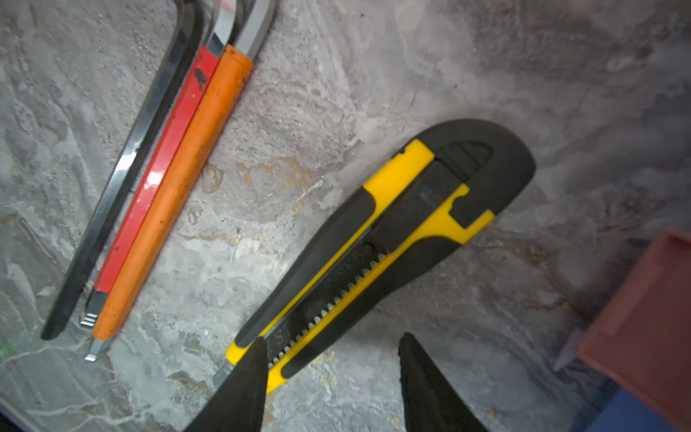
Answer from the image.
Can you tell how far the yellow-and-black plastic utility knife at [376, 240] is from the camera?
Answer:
9.2 cm
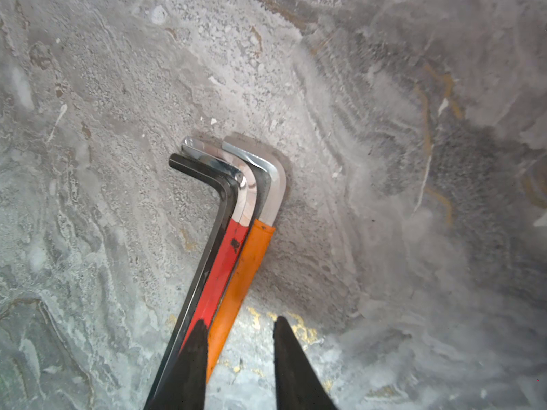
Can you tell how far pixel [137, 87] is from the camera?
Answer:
12.9 cm
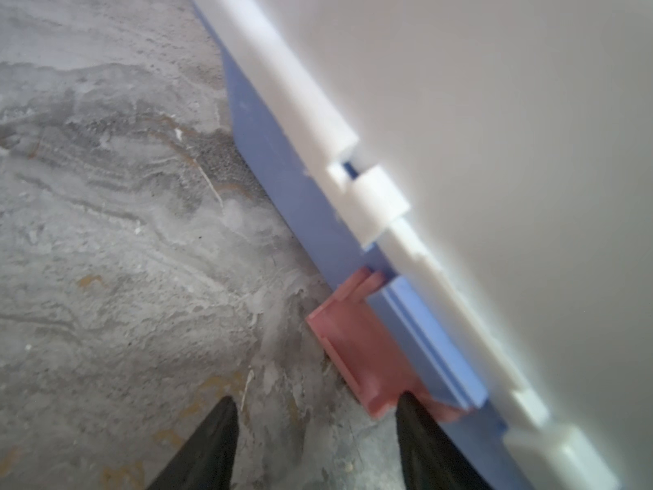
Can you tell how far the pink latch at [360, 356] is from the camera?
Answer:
10.8 cm
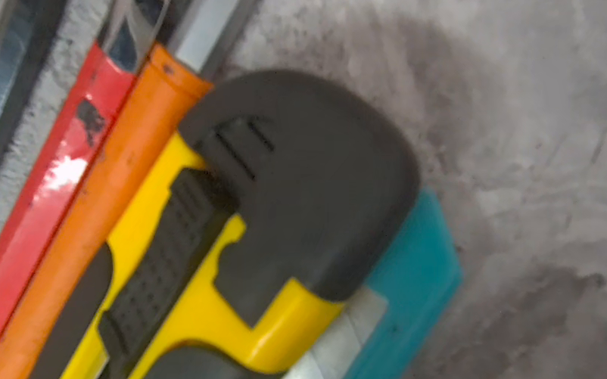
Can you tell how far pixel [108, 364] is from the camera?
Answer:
8.3 cm
